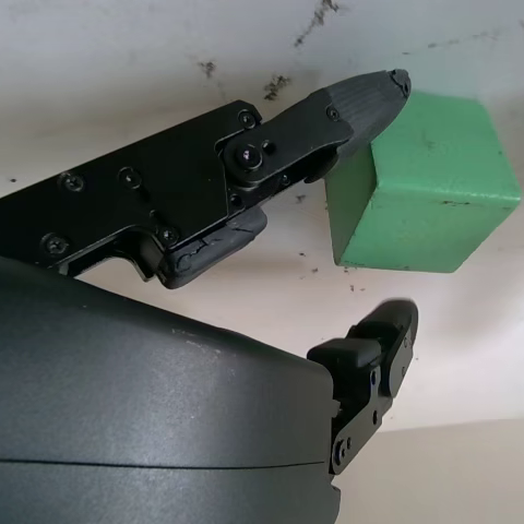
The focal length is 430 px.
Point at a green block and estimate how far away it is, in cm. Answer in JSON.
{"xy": [415, 202], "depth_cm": 12.7}
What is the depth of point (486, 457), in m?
0.630
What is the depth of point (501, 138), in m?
0.174
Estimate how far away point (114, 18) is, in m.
0.127
